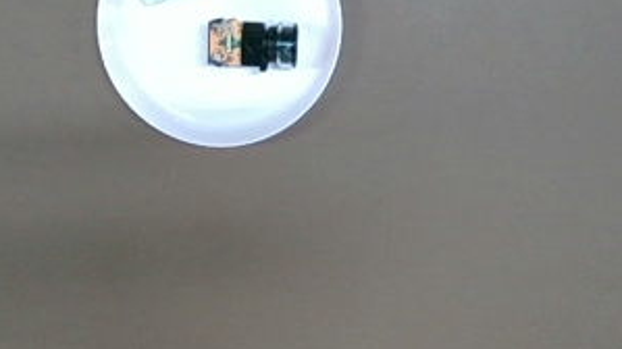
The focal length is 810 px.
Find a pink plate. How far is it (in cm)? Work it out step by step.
Pixel: (234, 111)
Edges: (96, 24), (342, 24)
Span in the image = 342 - 96 = 246 px
Real span ≈ 18.6 cm
Depth = focal length · real span / span in the image = 810 · 18.6 / 246 = 61.2 cm
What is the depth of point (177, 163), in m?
0.64
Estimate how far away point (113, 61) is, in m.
0.61
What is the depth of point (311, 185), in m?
0.64
